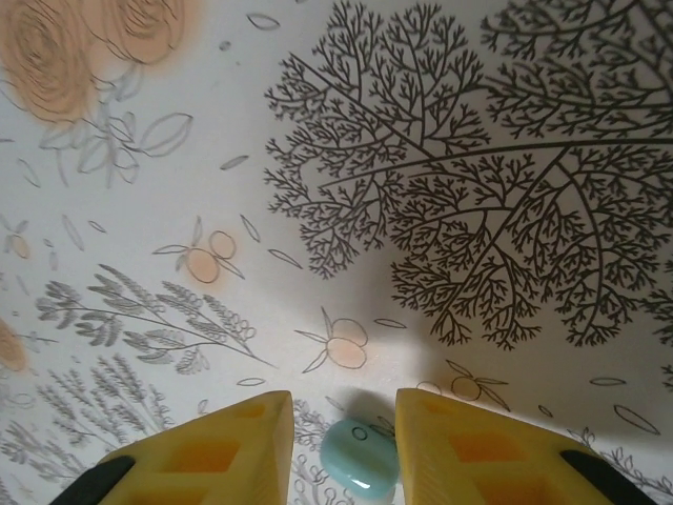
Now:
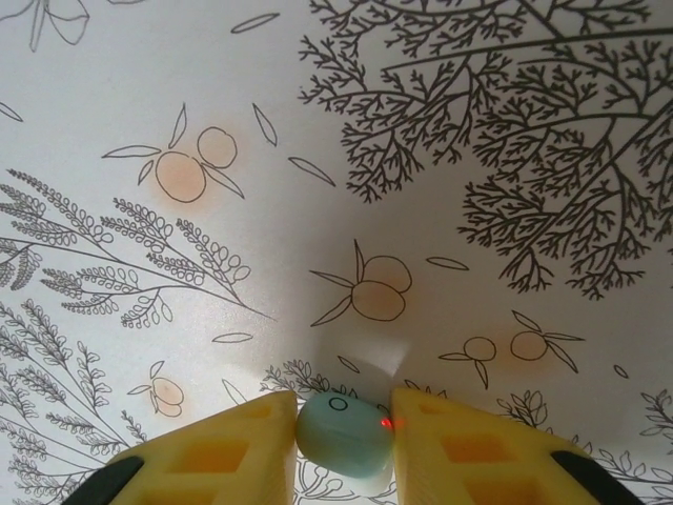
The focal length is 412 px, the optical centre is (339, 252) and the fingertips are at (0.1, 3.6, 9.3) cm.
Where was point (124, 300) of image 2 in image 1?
[176, 353]
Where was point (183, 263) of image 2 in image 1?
[211, 326]
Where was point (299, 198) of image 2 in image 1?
[279, 278]
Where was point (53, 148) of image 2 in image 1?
[123, 249]
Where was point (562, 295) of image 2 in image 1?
[481, 347]
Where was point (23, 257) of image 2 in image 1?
[111, 323]
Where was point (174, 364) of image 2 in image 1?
[214, 402]
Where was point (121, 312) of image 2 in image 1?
[175, 363]
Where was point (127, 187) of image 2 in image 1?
[170, 273]
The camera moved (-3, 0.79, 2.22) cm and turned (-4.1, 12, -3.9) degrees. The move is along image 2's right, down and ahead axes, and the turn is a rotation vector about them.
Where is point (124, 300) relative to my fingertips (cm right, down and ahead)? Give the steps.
Same point in image 1: (176, 353)
Lens distortion: small
With the camera's turn undone = (176, 353) rotated by (4.1, -12, 3.9) degrees = (62, 317)
Disparity in x = 62 − 124 = -62 px
Pixels from centre = 62 − 339 = -277 px
Depth = (focal length × move right − pixels from centre × move ahead) / disparity = (412 × (-3) − (-277) × 2.22) / (-62) = (-1236 − (-614.94)) / (-62) = -621.06 / (-62) = 10.0 cm
Right of the camera = (x − centre x) × depth / focal length = (124 − 339) × 10.0 / 412 = -5.2 cm
Down from the camera = (y − centre y) × depth / focal length = (300 − 252) × 10.0 / 412 = 1.2 cm
From the fingertips = (right, down, depth) − fingertips = (-5.2, 1.2, 10.0) − (0.1, 3.6, 9.3) = (-5.3, -2.4, 0.7) cm
Between the fingers? no
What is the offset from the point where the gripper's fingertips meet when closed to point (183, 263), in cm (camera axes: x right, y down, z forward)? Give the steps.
Same point in image 1: (211, 326)
Lens distortion: small
With the camera's turn undone = (211, 326) rotated by (4.1, -12, 3.9) degrees = (106, 289)
Disparity in x = 106 − 183 = -77 px
Pixels from centre = 106 − 339 = -233 px
Depth = (focal length × move right − pixels from centre × move ahead) / disparity = (412 × (-3) − (-233) × 2.22) / (-77) = (-1236 − (-517.26)) / (-77) = -718.74 / (-77) = 9.3 cm
Right of the camera = (x − centre x) × depth / focal length = (183 − 339) × 9.3 / 412 = -3.5 cm
Down from the camera = (y − centre y) × depth / focal length = (263 − 252) × 9.3 / 412 = 0.2 cm
From the fingertips = (right, down, depth) − fingertips = (-3.5, 0.2, 9.3) − (0.1, 3.6, 9.3) = (-3.6, -3.4, 0.0) cm
Between the fingers? no
